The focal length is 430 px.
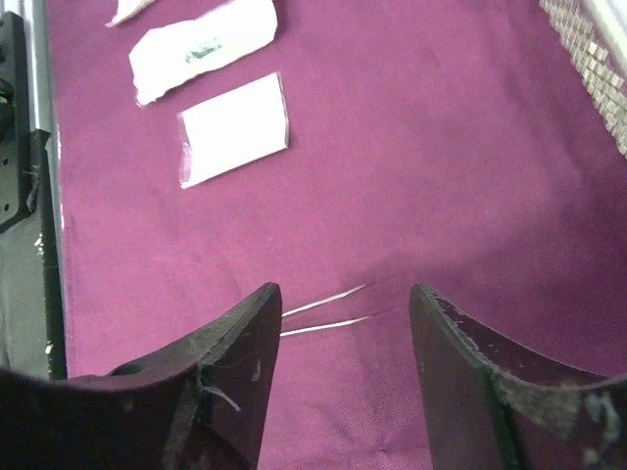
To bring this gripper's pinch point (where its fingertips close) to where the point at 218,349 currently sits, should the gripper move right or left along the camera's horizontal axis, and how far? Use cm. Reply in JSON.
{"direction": "left", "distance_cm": 3.0}

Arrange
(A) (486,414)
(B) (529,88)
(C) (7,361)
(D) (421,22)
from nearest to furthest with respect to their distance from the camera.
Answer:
(A) (486,414) < (B) (529,88) < (D) (421,22) < (C) (7,361)

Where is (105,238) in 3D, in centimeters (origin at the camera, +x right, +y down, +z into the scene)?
(-13.4, 0.2, 28.4)

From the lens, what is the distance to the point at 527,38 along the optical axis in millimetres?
174

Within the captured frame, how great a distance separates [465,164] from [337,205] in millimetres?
62

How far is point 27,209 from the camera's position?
1.100 feet

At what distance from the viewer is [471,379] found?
0.08 m

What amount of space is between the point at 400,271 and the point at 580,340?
0.07 metres

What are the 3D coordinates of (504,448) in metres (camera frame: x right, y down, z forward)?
(0.029, 0.032, 0.061)

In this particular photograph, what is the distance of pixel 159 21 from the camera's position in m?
0.30

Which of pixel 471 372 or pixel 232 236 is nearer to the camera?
pixel 471 372

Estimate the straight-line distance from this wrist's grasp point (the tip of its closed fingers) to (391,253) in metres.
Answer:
0.05

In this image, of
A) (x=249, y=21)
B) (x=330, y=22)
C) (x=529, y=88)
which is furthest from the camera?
(x=249, y=21)

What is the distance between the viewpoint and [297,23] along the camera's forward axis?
0.24 m

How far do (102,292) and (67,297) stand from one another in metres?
0.03

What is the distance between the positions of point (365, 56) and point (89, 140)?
21.1 cm

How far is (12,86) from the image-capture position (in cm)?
36.6

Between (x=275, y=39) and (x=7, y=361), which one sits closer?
(x=275, y=39)

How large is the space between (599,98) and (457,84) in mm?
59

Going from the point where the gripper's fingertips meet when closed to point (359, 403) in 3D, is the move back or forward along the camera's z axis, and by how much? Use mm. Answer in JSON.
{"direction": "forward", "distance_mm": 34}

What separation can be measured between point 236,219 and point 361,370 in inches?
4.12

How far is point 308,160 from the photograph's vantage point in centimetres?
21.9

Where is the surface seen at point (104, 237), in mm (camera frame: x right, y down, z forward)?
(-135, 2, 285)

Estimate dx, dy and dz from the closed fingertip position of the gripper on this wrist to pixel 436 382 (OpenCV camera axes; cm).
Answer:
(2.1, 1.8, -4.2)

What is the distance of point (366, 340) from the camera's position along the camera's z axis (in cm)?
18.6

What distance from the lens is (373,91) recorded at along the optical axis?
0.679 ft

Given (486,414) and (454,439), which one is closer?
(486,414)
